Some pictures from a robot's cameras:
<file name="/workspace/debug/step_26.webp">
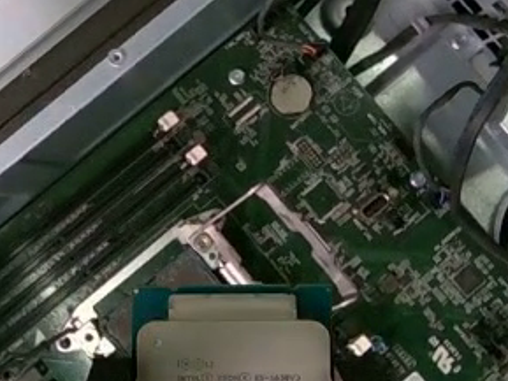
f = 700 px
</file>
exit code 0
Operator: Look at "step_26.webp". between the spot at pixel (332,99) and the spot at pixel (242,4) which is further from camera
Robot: The spot at pixel (332,99)
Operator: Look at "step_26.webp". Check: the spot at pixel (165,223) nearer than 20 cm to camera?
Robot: No
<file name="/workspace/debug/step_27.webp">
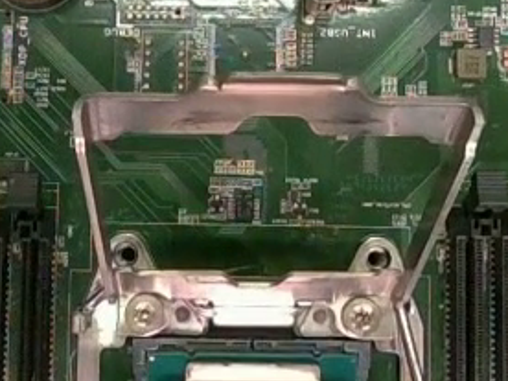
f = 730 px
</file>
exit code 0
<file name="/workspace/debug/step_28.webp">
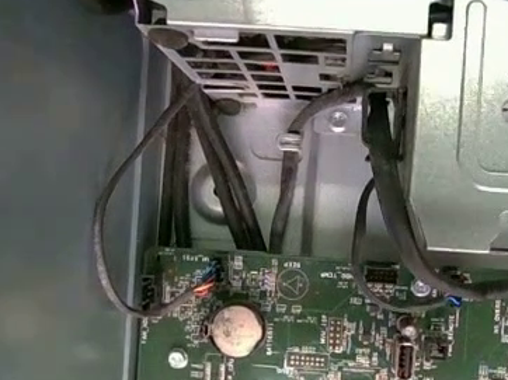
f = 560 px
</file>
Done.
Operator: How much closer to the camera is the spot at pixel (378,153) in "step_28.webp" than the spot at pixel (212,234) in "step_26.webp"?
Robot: 18.7 cm
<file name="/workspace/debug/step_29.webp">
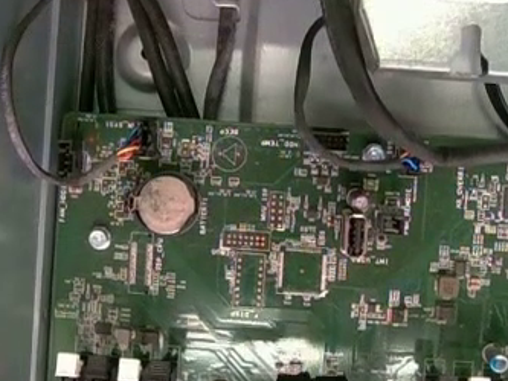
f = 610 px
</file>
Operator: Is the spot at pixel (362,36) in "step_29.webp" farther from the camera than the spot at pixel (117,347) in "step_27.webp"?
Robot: No
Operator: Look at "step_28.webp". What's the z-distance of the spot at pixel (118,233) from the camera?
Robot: 20.9 cm
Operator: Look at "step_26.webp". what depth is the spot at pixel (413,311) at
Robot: 34.8 cm
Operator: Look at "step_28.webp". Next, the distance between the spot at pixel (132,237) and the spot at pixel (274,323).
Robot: 6.4 cm
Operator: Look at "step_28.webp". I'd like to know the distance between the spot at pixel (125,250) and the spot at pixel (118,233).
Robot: 1.0 cm
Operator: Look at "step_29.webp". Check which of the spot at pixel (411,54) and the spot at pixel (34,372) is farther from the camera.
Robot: The spot at pixel (34,372)
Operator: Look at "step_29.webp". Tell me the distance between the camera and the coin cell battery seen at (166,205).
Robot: 20.8 cm
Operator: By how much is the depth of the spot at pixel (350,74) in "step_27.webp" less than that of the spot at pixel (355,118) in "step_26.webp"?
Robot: 17.7 cm
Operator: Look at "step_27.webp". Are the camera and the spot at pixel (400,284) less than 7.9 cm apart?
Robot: No
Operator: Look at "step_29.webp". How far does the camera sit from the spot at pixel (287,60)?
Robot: 22.4 cm
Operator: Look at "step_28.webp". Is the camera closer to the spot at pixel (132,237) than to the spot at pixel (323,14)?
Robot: No
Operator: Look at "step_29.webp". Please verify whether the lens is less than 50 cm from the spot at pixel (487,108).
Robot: Yes
